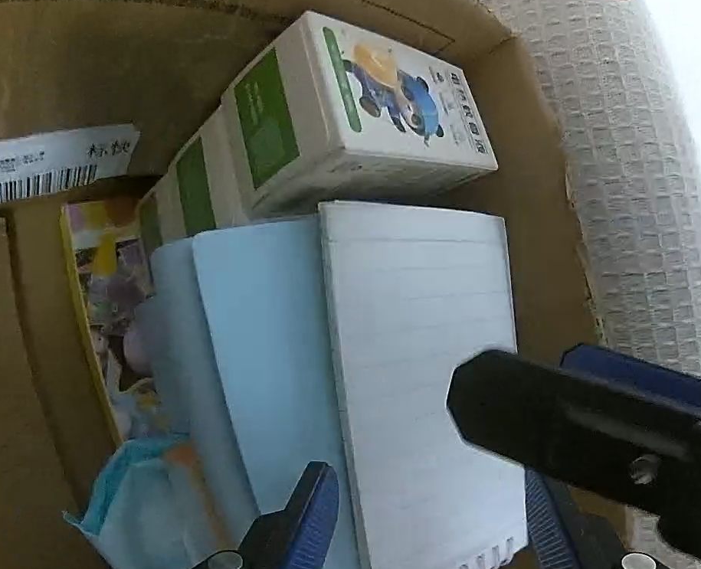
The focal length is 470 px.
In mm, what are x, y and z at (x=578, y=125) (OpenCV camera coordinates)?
(105, -81, 200)

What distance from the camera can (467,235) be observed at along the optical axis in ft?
0.61

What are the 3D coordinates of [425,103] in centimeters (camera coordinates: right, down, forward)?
(2.5, -6.9, 16.7)

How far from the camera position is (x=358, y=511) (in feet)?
0.51

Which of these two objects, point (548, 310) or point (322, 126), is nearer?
point (322, 126)

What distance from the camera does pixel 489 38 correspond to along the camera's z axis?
0.20 m

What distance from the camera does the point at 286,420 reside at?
0.14 meters

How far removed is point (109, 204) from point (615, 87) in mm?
256

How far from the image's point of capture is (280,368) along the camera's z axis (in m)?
0.15

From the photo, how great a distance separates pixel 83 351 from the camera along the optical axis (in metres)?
0.20

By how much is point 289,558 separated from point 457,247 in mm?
135

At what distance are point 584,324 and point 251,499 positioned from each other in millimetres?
152

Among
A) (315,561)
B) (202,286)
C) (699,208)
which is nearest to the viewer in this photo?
(315,561)

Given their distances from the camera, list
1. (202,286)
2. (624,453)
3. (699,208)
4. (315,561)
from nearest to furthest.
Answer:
(624,453) → (315,561) → (202,286) → (699,208)

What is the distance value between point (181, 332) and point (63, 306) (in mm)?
112

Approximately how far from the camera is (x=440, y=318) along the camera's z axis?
6.92 inches

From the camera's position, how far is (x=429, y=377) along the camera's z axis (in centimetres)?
17.3

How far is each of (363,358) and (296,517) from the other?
73 mm

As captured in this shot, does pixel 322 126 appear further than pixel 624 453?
Yes

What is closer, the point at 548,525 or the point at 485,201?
the point at 548,525

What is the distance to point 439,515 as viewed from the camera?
170 millimetres

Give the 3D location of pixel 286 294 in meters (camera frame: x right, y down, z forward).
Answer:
(-0.020, 0.003, 0.148)
